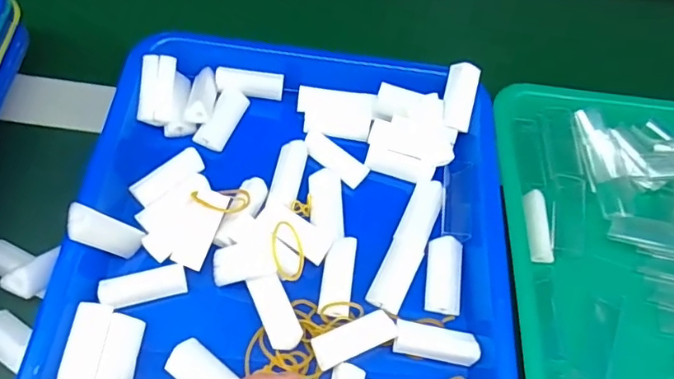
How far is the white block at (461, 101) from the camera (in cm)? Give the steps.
Opposite edges: (467, 62), (452, 128)
Actual span ≈ 4.7 cm
Span in pixels = √((467 − 452)² + (128 − 62)²) = 68 px
Focal length ≈ 530 px
Depth = focal length × actual span / span in pixels = 530 × 4.7 / 68 = 36.6 cm
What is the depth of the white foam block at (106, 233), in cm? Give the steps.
Opposite edges: (67, 218), (140, 246)
Actual span ≈ 4.3 cm
Span in pixels = √((140 − 67)² + (246 − 218)²) = 78 px
Depth = focal length × actual span / span in pixels = 530 × 4.3 / 78 = 29.2 cm
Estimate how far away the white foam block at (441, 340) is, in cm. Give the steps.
Opposite edges: (396, 335), (481, 352)
Actual span ≈ 4.9 cm
Span in pixels = √((481 − 396)² + (352 − 335)²) = 87 px
Depth = focal length × actual span / span in pixels = 530 × 4.9 / 87 = 29.9 cm
